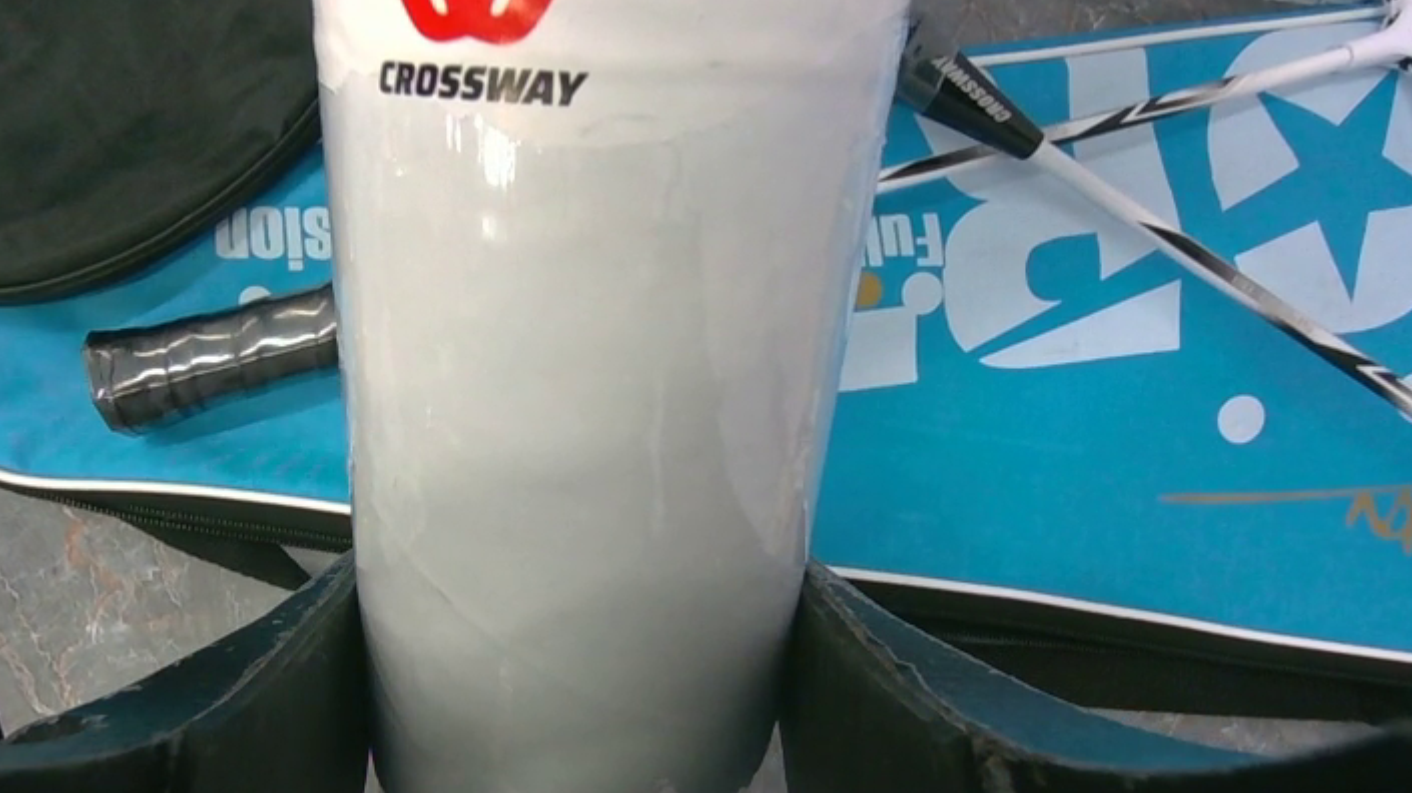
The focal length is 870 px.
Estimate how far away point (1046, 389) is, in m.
0.280
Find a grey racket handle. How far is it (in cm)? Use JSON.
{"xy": [165, 369], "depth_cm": 23.9}
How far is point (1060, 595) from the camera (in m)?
0.278
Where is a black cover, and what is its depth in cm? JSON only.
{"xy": [7, 133], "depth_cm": 23.5}
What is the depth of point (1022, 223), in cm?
27.3
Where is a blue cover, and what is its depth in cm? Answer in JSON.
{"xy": [1102, 453], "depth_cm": 28.1}
